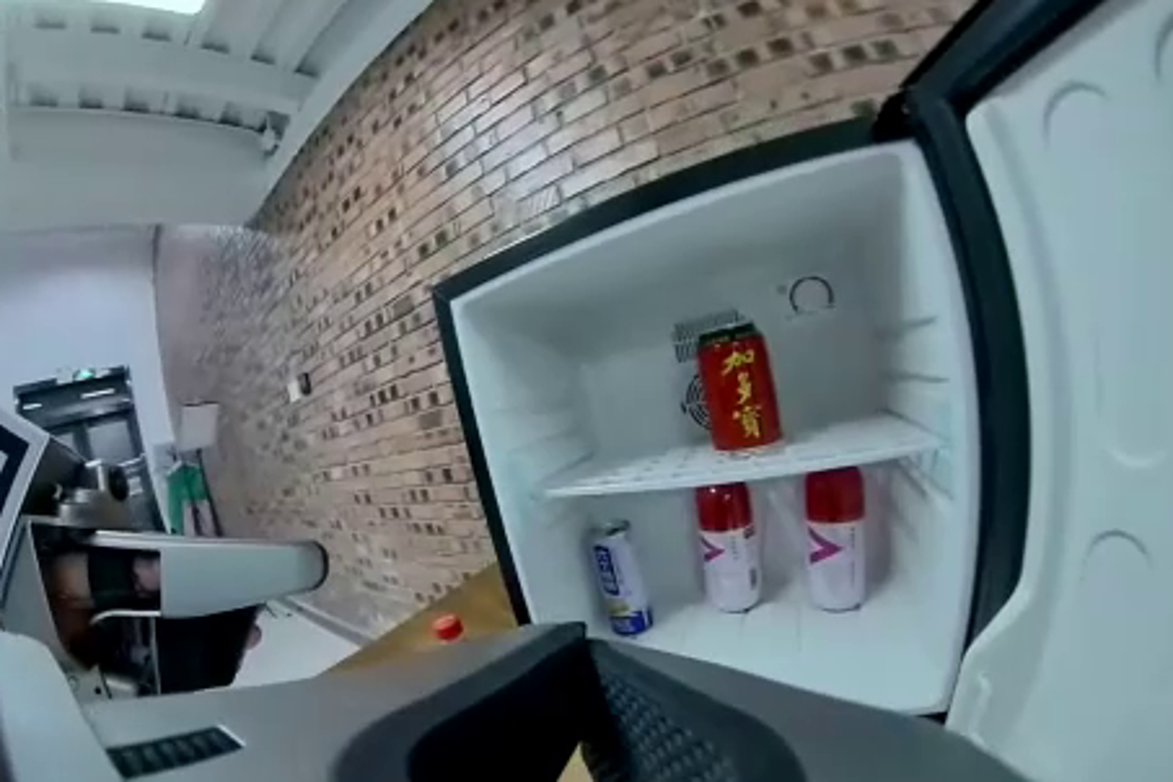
What is the longest dimension of the red can at column 734, row 363?
=> 4.1 in.
Can I get the width of the red can at column 734, row 363?
=> 2.3 in.
